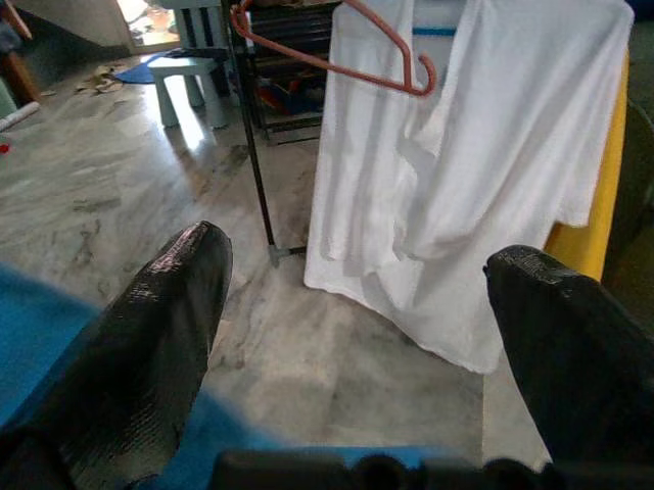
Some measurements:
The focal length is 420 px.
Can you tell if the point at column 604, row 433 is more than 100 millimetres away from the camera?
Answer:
No.
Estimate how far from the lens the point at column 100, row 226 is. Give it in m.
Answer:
1.347 metres.
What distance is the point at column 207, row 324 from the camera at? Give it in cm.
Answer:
8.8 centimetres.
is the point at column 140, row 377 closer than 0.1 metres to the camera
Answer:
Yes.
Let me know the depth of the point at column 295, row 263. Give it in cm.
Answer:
115.9 centimetres.
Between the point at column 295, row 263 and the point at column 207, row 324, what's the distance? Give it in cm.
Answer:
107.5 centimetres.
